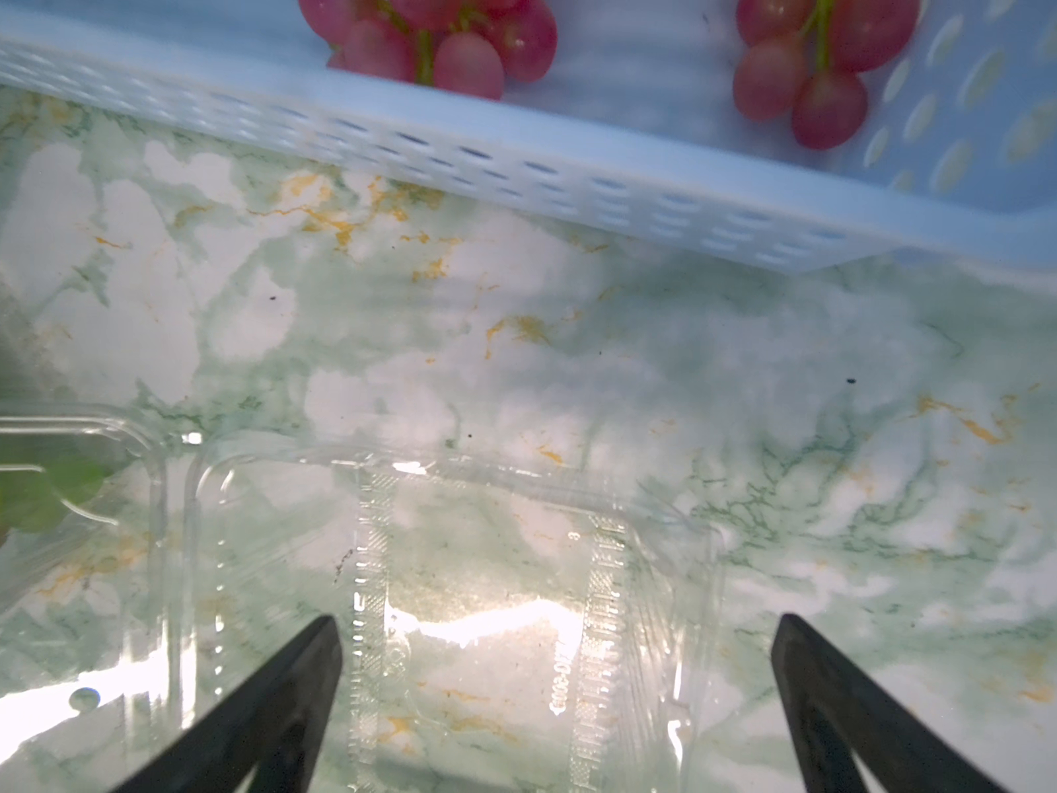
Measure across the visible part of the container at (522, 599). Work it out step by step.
Real size: about 20.2 cm
Edge pixels: (189, 600), (702, 658)
Apparent size = sqrt((702 - 189)^2 + (658 - 600)^2) = 516 px
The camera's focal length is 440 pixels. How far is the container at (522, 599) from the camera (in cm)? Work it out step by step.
Distance = focal length * real size / apparent size = 440 * 20.2 / 516 = 17.2 cm
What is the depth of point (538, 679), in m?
0.162
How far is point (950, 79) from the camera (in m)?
0.092
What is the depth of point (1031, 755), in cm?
14.2
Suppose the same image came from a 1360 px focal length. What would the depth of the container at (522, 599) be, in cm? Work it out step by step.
Distance = focal length * real size / apparent size = 1360 * 20.2 / 516 = 53.2 cm
